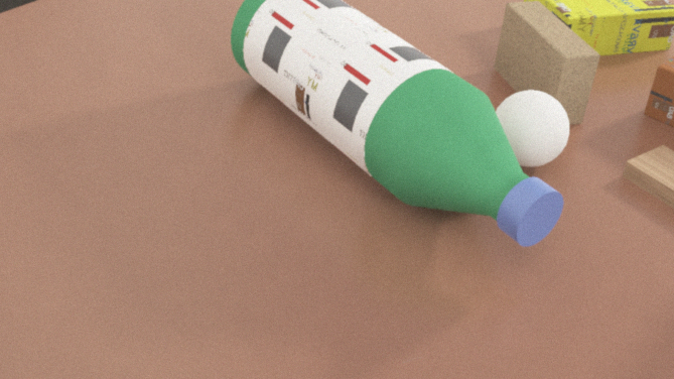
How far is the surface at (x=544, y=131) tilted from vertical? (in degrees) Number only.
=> 28
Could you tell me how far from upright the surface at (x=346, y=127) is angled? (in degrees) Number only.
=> 3
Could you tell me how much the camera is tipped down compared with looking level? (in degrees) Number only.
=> 36
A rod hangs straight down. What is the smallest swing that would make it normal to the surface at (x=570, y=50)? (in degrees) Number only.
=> 1
